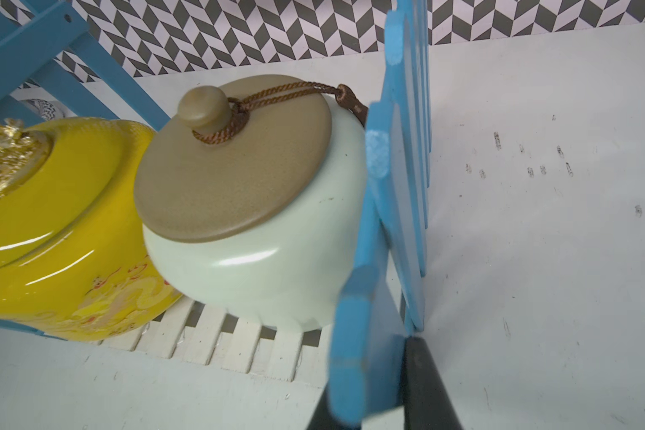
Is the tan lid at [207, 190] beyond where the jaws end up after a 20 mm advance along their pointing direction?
yes

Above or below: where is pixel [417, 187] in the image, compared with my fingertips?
above

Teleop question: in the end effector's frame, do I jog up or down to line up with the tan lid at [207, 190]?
up

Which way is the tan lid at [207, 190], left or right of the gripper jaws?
left

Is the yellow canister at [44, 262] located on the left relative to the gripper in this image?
yes

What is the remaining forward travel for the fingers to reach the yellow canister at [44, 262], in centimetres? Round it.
5 cm

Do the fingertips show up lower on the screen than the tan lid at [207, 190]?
yes

